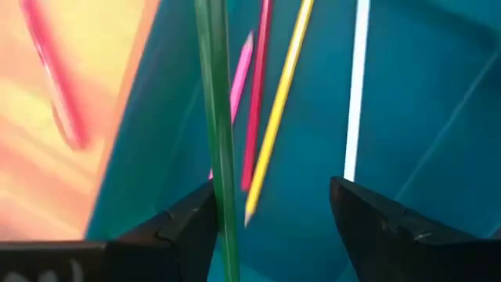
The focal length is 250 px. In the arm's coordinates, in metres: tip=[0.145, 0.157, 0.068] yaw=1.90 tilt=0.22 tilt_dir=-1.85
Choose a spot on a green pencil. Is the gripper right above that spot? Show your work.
Green pencil: at (221, 188)
Going straight down, the gripper lands at: (285, 142)
Offset right in the image: about -0.016 m
Offset up in the image: about 0.008 m, ignoring height (the point only appears below the landing spot because of the viewpoint)
Image right, in the arm's axes = (cos(yaw), sin(yaw)) = (cos(1.90), sin(1.90)) = (-0.323, 0.946)
Image up, in the arm's axes = (-sin(yaw), cos(yaw)) = (-0.946, -0.323)
Move = offset right * image right + offset up * image up = -0.016 * (-0.323, 0.946) + 0.008 * (-0.946, -0.323) = (-0.002, -0.018) m
New position = tip + move = (0.145, 0.157) + (-0.002, -0.018) = (0.143, 0.139) m
Length of the move = sqrt((-0.002)^2 + (-0.018)^2) = 0.018 m
Lined up (within 0.02 m)? 0.018 < 0.02, so yes
